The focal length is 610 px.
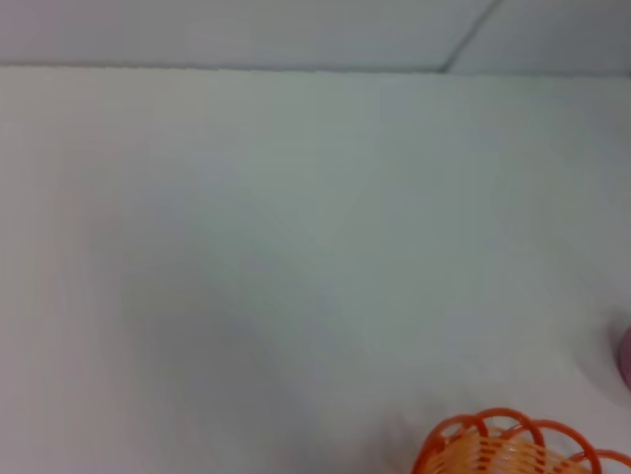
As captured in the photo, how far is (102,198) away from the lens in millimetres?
288

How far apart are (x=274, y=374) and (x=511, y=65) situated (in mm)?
405

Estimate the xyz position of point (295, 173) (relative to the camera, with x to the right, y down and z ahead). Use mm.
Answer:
(-12, -37, 359)

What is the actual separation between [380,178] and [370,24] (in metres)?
0.103

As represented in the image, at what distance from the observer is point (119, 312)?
25.5 cm

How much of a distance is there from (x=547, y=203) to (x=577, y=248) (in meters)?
0.042

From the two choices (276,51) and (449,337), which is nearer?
(449,337)

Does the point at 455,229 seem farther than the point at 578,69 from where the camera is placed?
No

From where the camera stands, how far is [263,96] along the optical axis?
15.28 inches

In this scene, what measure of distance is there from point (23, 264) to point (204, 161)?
0.370ft

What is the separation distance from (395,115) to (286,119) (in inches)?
3.88

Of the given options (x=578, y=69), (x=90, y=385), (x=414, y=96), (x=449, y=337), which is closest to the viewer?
(x=90, y=385)

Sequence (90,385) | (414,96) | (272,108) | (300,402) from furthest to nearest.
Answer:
1. (414,96)
2. (272,108)
3. (300,402)
4. (90,385)

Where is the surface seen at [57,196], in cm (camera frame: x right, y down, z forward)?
(-11.6, -1.8, 27.8)

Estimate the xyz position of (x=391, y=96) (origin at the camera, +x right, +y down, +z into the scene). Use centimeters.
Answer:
(5.7, -10.6, 46.3)

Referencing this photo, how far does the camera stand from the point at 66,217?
0.272 m

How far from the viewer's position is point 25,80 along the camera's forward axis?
31.3 cm

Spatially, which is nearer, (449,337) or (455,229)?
(449,337)

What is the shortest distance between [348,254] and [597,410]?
0.162m

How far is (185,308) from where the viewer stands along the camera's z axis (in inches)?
10.61

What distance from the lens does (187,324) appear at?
0.265m

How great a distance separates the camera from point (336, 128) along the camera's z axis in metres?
0.406

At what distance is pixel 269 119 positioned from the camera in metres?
0.379
